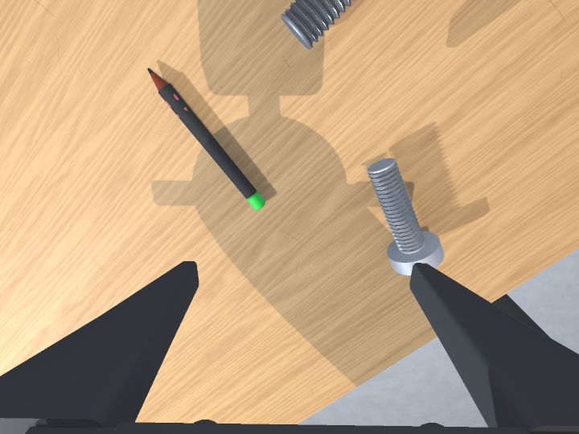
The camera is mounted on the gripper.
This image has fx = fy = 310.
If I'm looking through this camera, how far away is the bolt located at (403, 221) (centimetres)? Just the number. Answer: 17
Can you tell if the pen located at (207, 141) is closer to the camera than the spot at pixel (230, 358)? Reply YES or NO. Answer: YES.
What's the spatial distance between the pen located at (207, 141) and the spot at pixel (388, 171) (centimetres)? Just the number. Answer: 10
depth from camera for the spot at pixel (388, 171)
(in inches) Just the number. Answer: 6
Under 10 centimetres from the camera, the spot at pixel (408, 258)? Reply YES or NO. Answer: NO.
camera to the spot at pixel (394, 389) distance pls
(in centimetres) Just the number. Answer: 150
